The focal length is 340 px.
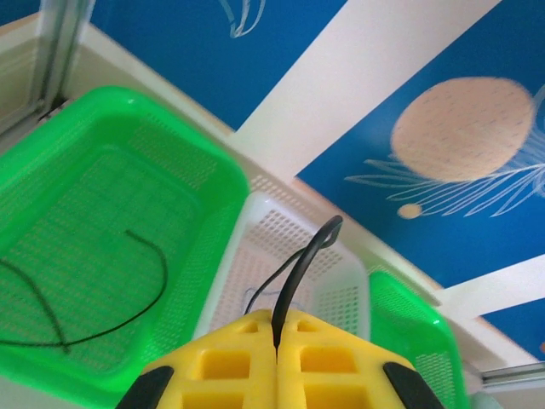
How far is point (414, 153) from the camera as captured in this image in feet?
1.631

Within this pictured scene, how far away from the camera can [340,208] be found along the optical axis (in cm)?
60.3

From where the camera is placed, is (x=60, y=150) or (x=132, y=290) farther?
(x=132, y=290)

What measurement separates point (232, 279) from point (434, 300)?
471 millimetres

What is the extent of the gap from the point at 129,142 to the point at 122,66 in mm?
112

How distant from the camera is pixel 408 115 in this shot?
459mm

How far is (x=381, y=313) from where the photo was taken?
0.705m

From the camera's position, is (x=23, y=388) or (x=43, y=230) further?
(x=43, y=230)

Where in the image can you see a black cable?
(300, 264)

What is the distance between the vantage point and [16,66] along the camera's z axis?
0.442 metres

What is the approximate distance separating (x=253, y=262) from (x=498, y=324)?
589 millimetres

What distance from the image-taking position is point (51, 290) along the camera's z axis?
0.383 metres

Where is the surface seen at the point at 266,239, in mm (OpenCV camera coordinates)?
(-11, 63, 588)

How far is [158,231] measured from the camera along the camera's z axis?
50.4 centimetres

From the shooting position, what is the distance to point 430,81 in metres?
0.422

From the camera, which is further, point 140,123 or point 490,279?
point 490,279

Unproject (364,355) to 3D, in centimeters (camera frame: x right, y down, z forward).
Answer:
(1.8, 3.0, 6.6)

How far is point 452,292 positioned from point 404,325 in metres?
0.124
